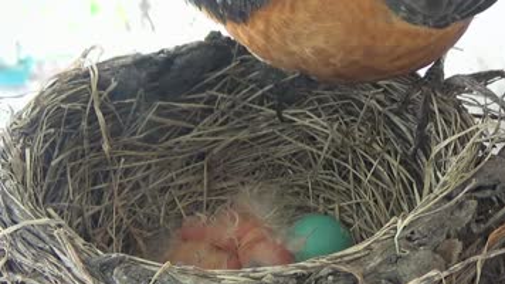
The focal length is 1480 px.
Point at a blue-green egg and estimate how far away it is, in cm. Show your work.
Pixel: (318, 236)
Opposite edges: (287, 239), (349, 235)
Size in pixels = sqrt((349 - 287)^2 + (239 - 235)^2) = 62 px
Real size: about 2.6 cm
Distance = focal length * real size / size in pixels = 1480 * 2.6 / 62 = 62.1 cm
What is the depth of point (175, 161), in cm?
67.1
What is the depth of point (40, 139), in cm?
60.8
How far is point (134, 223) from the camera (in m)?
0.652
